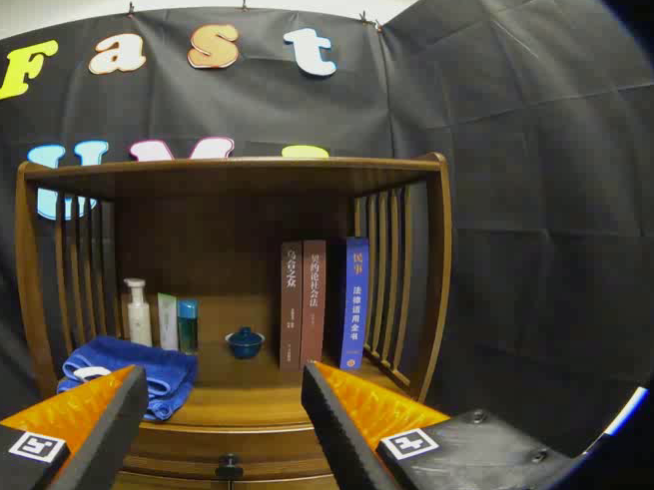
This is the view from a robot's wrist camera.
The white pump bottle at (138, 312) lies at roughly 21.0 inches from the camera.
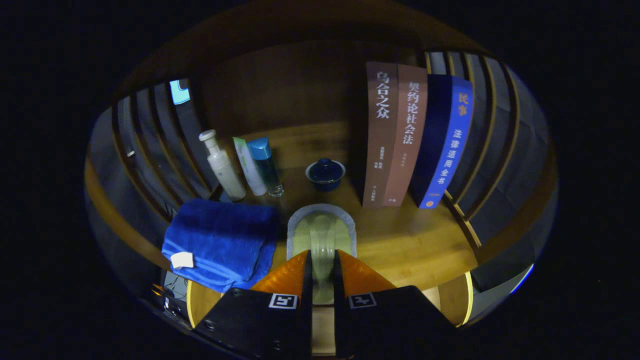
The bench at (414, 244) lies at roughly 8.4 inches from the camera.
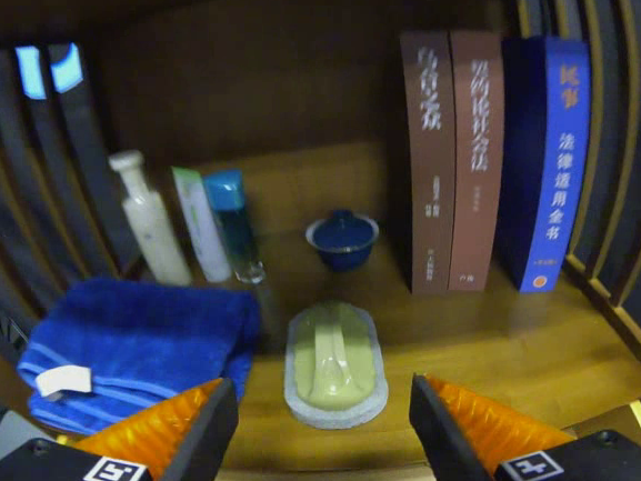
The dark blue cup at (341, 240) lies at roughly 14.4 inches from the camera.
